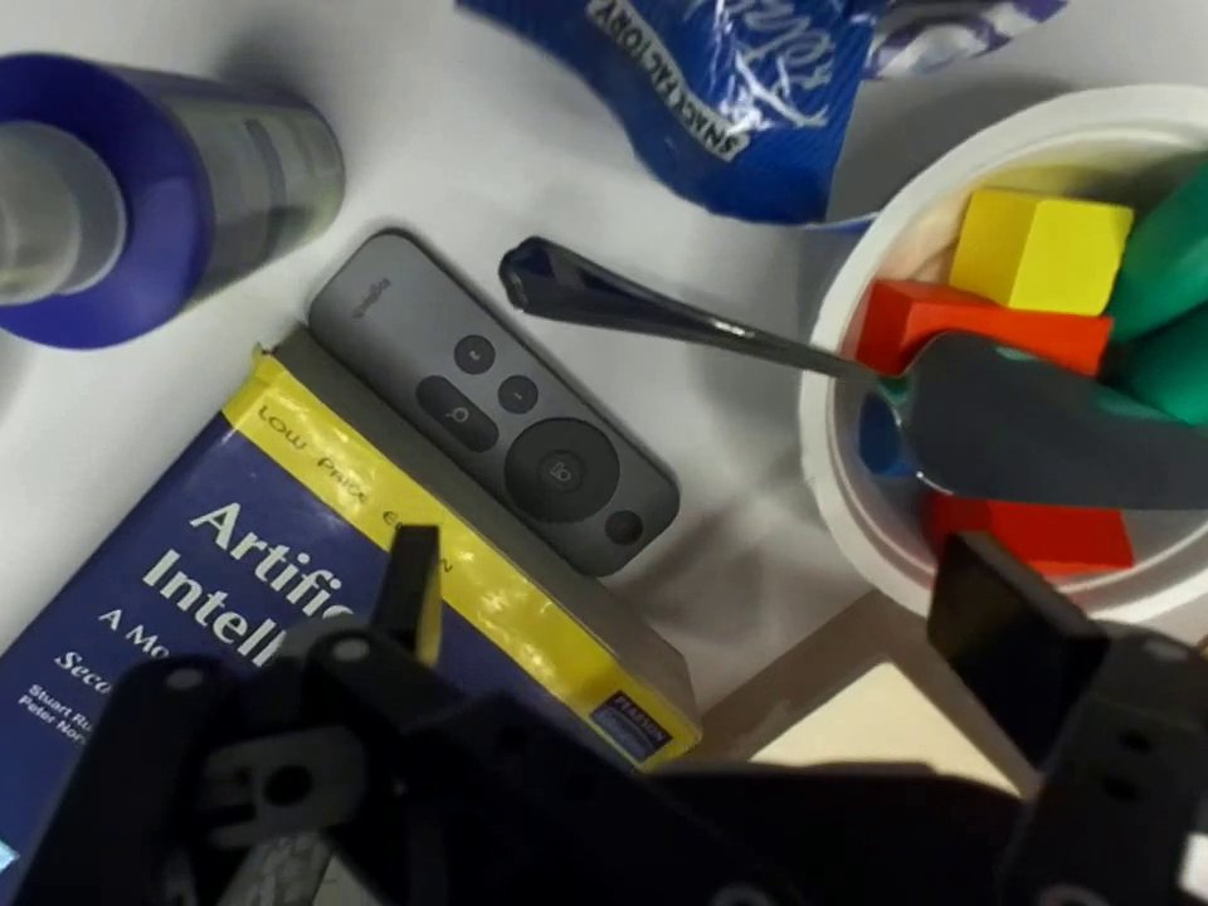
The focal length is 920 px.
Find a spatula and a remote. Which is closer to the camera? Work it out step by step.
Spatula: pixel (1070, 429), depth ≈ 25.9 cm
Remote: pixel (503, 415), depth ≈ 30.6 cm
Compare the depths: 25.9 < 30.6
Answer: spatula
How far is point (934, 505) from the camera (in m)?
0.284
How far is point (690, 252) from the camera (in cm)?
29.4
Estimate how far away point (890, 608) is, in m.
0.317
